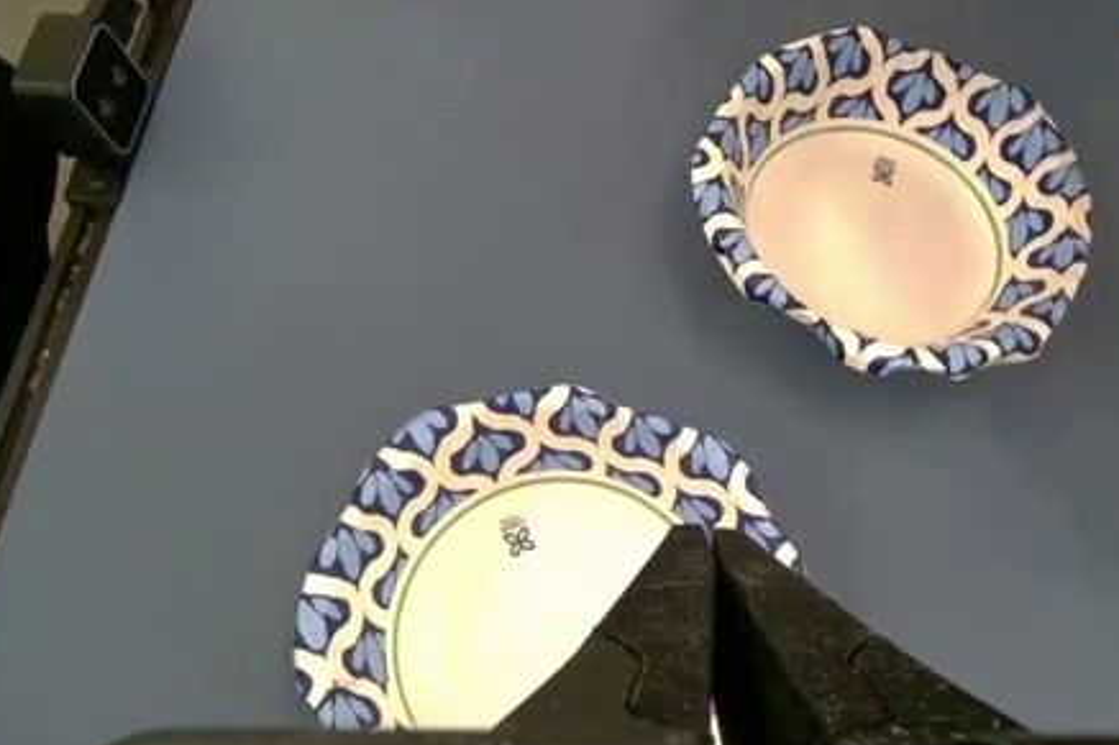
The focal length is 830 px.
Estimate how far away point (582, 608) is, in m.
0.302
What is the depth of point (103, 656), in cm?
30.2
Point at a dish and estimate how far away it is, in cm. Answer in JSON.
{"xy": [892, 190], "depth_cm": 39.3}
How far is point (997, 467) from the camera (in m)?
0.366
